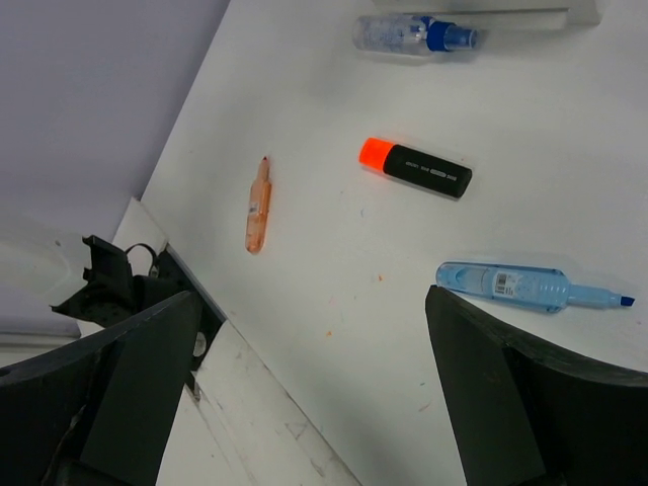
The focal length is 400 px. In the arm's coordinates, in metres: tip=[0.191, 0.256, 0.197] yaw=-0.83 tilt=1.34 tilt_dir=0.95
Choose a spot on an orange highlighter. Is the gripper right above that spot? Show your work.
Orange highlighter: at (261, 187)
Going straight down, the gripper lands at: (487, 346)
Offset right in the image ≈ -0.216 m
Offset up in the image ≈ 0.196 m
Image right, in the arm's axes = (cos(yaw), sin(yaw)) = (cos(-0.83), sin(-0.83)) = (0.675, -0.738)
Image up, in the arm's axes = (-sin(yaw), cos(yaw)) = (0.738, 0.675)
Move = offset right · image right + offset up · image up = -0.216 · (0.675, -0.738) + 0.196 · (0.738, 0.675) = (-0.001, 0.292) m
Target = tip + move = (0.191, 0.256) + (-0.001, 0.292) = (0.190, 0.548) m
Distance to move = √((-0.001)² + 0.292²) = 0.292 m
Lined up (within 0.02 m)? 0.292 ≥ 0.02, so no
